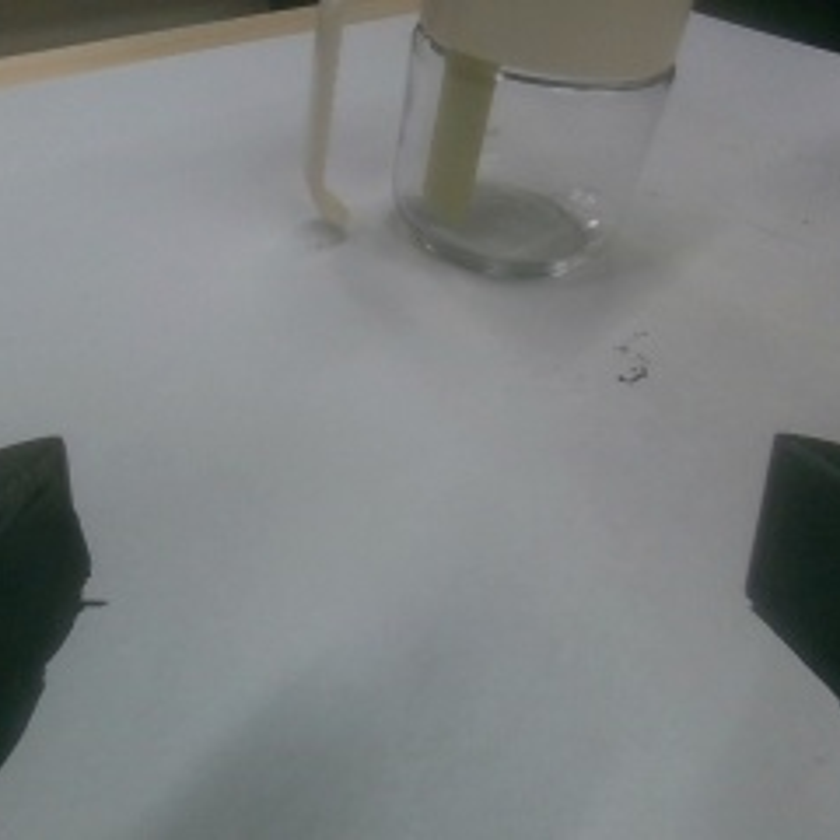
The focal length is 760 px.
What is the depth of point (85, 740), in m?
0.140
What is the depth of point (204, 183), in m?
0.301
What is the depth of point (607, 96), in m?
0.226
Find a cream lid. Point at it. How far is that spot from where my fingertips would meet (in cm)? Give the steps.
Where the fingertips would meet: pixel (404, 470), depth: about 11.4 cm
Cream lid: pixel (565, 40), depth: about 21.1 cm
Forward = object depth - fingertip depth = 21.1 - 11.4 = 9.7 cm
Right of the fingertips: about 5.3 cm
Down from the fingertips: about -11.4 cm
Straight-line distance = sqrt(forward^2 + right^2 + down^2) = sqrt(9.7^2 + 5.3^2 + (-11.4)^2) = 15.9 cm
